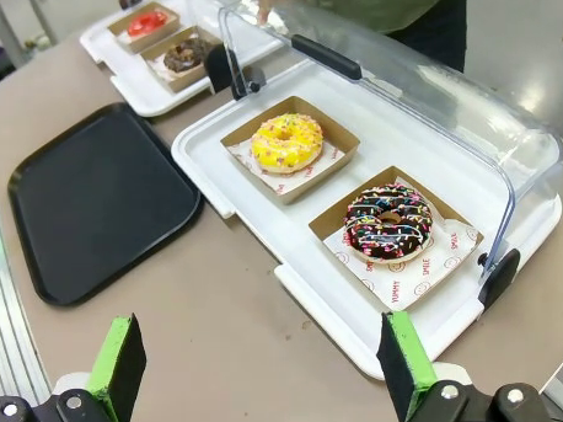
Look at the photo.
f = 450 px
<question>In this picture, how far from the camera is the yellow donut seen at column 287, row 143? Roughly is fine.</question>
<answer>About 54 centimetres.</answer>
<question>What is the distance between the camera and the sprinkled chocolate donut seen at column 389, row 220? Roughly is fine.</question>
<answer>About 46 centimetres.</answer>
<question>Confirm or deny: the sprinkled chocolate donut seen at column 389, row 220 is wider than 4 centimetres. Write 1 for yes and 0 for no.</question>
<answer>1</answer>
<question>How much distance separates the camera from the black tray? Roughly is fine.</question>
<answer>About 63 centimetres.</answer>
